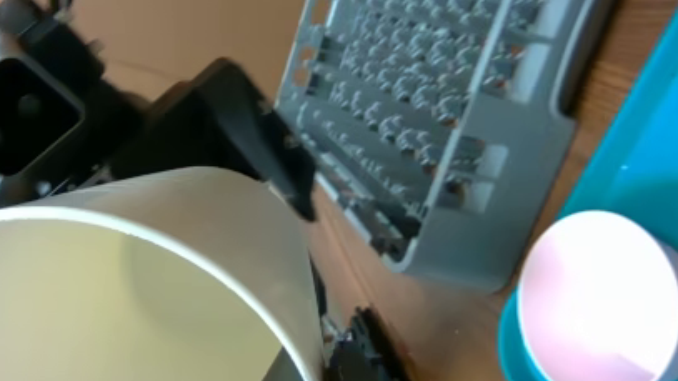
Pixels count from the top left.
what is distance of the spot at (85, 140) to the camera
(Unit: millimetres) Answer in a sentence. Answer: The spot at (85, 140) lies at roughly 229 mm from the camera.
what is distance of the spot at (314, 148) to the camera
(Unit: millimetres) Answer in a sentence. Answer: The spot at (314, 148) lies at roughly 760 mm from the camera.
what is distance of the spot at (438, 90) to the camera
(Unit: millimetres) Answer in a sentence. Answer: The spot at (438, 90) lies at roughly 599 mm from the camera.
what is distance of the spot at (388, 242) to the camera
(Unit: millimetres) Answer in a sentence. Answer: The spot at (388, 242) lies at roughly 491 mm from the camera.
what is distance of the spot at (172, 188) to the camera
(Unit: millimetres) Answer in a sentence. Answer: The spot at (172, 188) lies at roughly 103 mm from the camera.
what is distance of the spot at (463, 355) to the camera
(Unit: millimetres) Answer in a sentence. Answer: The spot at (463, 355) lies at roughly 519 mm from the camera.
Measure how far the spot at (85, 140) and the spot at (314, 148) are from each other. (Unit: millimetres) Answer in a sentence. Answer: The straight-line distance between the spot at (85, 140) and the spot at (314, 148) is 537 mm.
Does the spot at (428, 65) lie beyond 300 mm of the camera? (Y/N) Answer: Y
